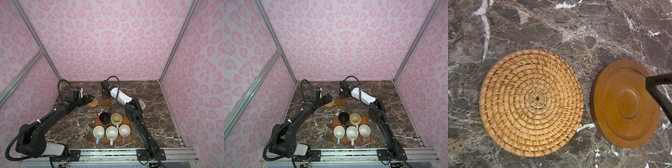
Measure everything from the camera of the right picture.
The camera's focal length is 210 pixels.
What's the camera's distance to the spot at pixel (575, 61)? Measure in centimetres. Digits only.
26.4
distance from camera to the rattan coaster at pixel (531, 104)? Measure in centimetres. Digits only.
23.4
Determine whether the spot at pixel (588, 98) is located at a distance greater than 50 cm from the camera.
no
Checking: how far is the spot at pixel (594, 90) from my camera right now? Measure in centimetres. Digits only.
25.4
